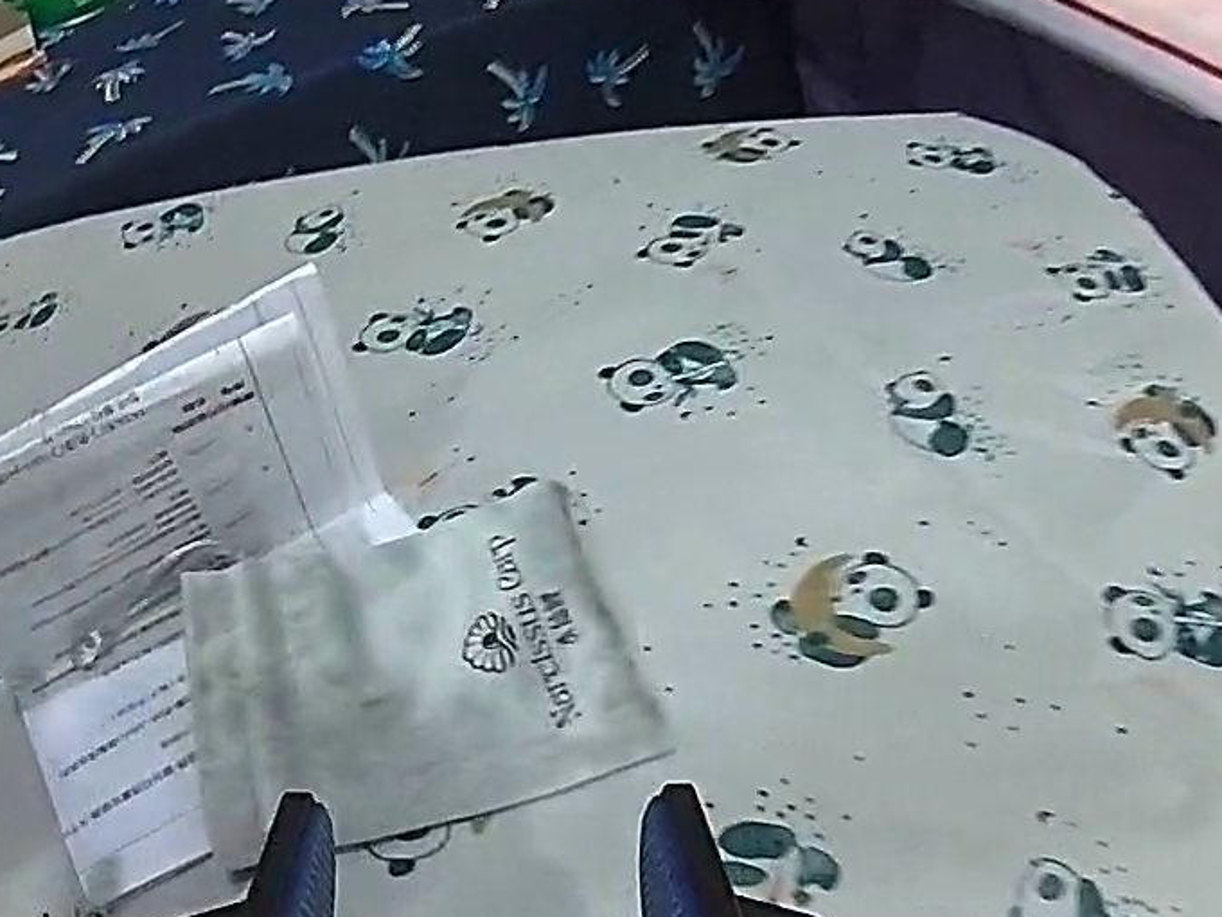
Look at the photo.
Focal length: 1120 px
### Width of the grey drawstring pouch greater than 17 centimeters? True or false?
false

